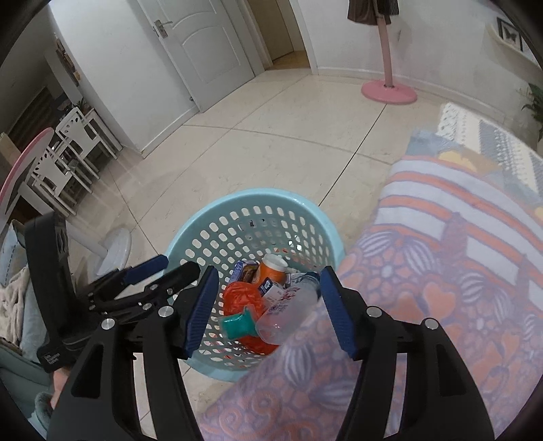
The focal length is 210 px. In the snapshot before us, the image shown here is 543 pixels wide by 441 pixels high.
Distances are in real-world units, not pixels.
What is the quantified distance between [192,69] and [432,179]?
193.1 centimetres

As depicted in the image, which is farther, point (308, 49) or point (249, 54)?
point (249, 54)

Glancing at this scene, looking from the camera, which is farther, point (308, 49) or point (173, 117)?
point (173, 117)

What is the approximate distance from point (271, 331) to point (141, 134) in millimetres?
1798

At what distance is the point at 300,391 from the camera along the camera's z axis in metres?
0.103

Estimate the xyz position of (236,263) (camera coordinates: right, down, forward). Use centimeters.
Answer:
(-7.2, 8.8, 42.3)

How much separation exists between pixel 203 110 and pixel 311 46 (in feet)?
3.587

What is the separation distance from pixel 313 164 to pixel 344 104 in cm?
55.0

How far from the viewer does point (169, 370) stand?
1.77 inches

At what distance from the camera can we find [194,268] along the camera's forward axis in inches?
6.62

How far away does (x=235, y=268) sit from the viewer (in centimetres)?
39.6

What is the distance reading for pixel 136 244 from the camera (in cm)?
88.8

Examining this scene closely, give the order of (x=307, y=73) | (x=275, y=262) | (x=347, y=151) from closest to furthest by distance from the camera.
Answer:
1. (x=275, y=262)
2. (x=347, y=151)
3. (x=307, y=73)

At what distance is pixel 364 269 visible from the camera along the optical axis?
146mm

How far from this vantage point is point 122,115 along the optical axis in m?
1.198

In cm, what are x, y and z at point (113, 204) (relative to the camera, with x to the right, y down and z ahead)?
(-121.5, -12.5, 127.2)

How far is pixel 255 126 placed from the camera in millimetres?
1136
